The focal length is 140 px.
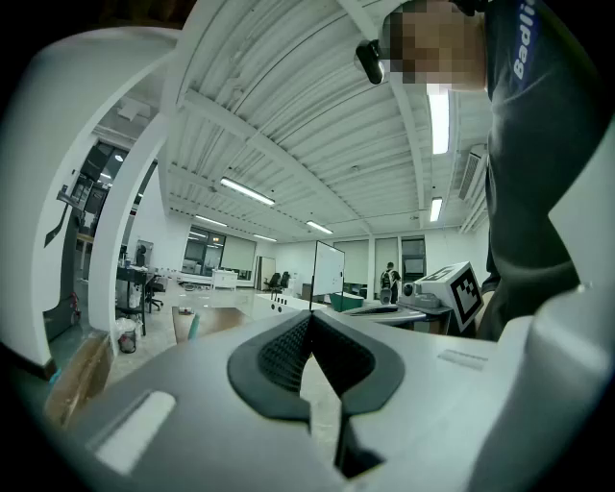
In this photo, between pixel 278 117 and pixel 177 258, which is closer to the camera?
pixel 278 117

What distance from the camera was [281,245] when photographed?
5.59 metres

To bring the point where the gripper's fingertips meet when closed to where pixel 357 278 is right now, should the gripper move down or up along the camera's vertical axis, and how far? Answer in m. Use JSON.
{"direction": "down", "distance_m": 1.147}

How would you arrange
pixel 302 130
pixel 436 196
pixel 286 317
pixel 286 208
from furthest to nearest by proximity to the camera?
1. pixel 286 208
2. pixel 436 196
3. pixel 302 130
4. pixel 286 317

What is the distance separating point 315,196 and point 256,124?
1.88 metres

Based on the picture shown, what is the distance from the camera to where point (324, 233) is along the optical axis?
487.3cm

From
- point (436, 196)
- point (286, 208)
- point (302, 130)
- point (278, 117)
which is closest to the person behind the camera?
point (278, 117)

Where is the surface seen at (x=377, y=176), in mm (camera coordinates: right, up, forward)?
(1140, 1080, 2218)

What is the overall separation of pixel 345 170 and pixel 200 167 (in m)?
2.73

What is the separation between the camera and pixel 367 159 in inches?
75.39

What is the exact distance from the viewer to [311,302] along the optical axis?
2.02 metres

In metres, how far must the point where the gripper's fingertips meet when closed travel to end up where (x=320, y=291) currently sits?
2.20

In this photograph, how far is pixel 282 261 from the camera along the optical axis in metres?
5.39

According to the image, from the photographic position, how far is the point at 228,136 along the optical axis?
1639 mm

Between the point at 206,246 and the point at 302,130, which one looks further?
the point at 206,246

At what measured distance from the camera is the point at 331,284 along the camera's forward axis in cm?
243.8

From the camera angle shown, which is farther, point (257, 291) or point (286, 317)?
point (257, 291)

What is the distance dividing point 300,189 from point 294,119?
154.1 centimetres

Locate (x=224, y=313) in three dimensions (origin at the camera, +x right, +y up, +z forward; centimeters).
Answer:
(-72.1, -62.5, 103.5)

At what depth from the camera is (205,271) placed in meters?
4.47

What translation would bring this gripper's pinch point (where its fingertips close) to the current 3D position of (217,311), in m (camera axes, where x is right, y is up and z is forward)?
(-0.790, -0.559, 0.918)

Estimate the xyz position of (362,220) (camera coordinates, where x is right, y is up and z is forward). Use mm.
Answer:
(1442, 526, 3809)

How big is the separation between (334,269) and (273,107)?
2582 mm

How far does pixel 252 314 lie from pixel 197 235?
3.59m

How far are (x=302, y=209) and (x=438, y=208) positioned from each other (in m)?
3.07

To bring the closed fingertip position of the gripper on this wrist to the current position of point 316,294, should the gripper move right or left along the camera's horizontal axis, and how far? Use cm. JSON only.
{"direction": "right", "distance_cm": 9.0}

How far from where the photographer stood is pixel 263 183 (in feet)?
9.12
